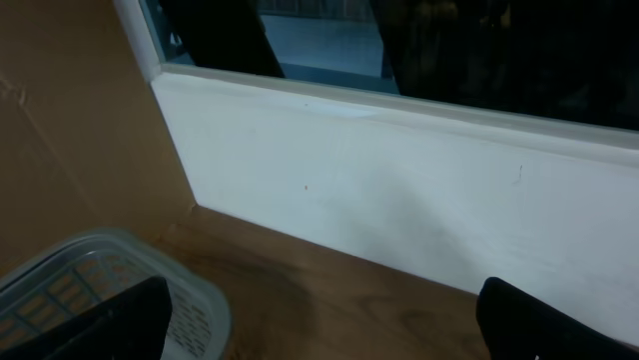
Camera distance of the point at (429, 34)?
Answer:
Roughly 457 mm
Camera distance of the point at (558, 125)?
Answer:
Roughly 440 mm
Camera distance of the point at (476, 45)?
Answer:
Roughly 442 mm
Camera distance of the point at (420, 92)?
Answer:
Roughly 511 mm
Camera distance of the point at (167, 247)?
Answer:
Roughly 781 mm
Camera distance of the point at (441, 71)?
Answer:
Roughly 479 mm
